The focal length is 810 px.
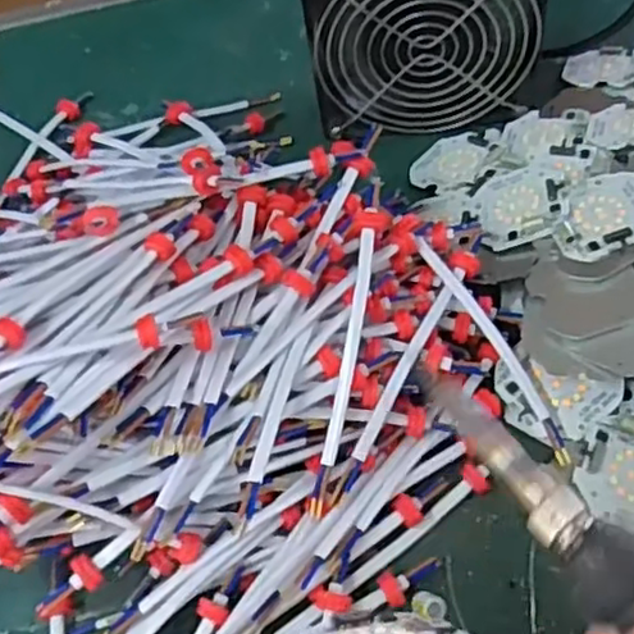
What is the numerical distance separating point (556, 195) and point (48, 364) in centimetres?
23.5

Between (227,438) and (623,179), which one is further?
(623,179)

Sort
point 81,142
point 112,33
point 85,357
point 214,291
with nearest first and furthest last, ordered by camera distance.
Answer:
point 85,357
point 214,291
point 81,142
point 112,33

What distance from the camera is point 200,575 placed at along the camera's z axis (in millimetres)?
316

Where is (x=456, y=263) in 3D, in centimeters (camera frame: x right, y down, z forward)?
(6.2, -2.4, 35.9)

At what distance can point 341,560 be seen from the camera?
315 mm

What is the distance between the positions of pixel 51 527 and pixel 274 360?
103 mm

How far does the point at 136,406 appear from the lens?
1.022 feet

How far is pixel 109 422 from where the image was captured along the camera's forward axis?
0.31 metres

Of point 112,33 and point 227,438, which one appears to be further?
point 112,33

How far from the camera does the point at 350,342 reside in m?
0.33

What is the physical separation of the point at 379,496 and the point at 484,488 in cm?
4.7

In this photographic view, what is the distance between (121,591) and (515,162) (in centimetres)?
27.0

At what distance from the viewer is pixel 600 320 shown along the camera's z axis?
1.131 feet

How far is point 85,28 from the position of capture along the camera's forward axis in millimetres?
551

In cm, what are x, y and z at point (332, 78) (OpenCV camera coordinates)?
(0.8, -12.5, 42.2)

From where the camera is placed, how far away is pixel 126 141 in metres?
0.47

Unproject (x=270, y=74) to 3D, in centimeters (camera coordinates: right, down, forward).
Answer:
(-2.9, -15.1, 50.2)

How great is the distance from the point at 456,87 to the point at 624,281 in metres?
0.15

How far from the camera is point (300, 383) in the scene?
1.069 feet

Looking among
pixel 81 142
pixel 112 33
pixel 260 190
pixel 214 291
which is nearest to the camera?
pixel 214 291

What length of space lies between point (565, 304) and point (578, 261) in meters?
0.02

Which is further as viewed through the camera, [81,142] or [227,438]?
[81,142]
